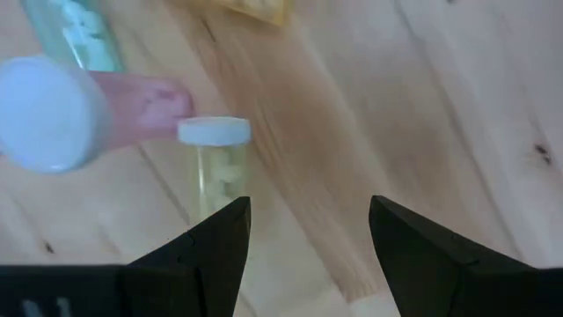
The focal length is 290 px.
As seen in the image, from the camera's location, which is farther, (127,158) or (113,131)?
(127,158)

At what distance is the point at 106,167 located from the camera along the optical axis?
0.135 m

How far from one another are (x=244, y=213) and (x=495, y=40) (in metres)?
0.112

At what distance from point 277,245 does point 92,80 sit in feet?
0.326

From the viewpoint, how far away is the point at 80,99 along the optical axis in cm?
6.4

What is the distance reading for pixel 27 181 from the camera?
0.141 metres

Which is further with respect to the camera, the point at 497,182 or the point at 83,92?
the point at 497,182

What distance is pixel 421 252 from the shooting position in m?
0.072

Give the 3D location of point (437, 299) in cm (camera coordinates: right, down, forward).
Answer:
(3.6, 3.3, 6.7)

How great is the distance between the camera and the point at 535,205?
0.390 ft

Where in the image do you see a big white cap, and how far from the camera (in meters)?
(79, 111), 0.065 meters

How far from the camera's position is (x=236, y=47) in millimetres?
116

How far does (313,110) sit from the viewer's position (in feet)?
0.391

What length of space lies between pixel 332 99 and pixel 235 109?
0.041 m

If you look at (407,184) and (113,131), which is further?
(407,184)

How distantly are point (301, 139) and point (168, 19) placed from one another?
74 millimetres

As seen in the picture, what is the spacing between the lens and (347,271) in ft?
0.441

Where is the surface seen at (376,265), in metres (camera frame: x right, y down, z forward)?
(0.043, 0.049, 0.132)
